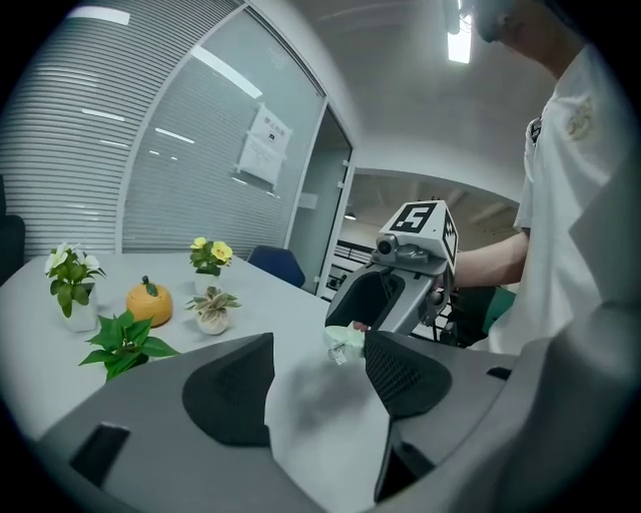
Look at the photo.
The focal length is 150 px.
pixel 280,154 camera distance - 37.7 in
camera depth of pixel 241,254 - 37.8 in
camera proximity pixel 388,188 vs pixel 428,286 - pixel 428,286
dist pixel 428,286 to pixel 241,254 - 41.0 in
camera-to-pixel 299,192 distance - 49.7 in
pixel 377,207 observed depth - 109.9 in
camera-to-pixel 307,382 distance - 7.9 in
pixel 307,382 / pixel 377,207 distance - 121.5 in
